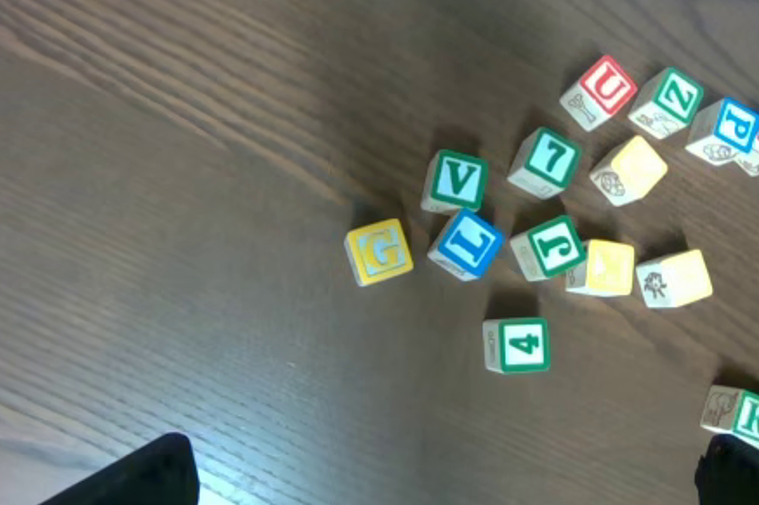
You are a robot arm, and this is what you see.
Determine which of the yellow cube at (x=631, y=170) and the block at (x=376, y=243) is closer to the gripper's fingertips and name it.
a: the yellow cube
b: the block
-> b: the block
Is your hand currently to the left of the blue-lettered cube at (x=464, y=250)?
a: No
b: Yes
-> b: Yes
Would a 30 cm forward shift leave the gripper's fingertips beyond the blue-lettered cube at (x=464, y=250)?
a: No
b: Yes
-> b: Yes
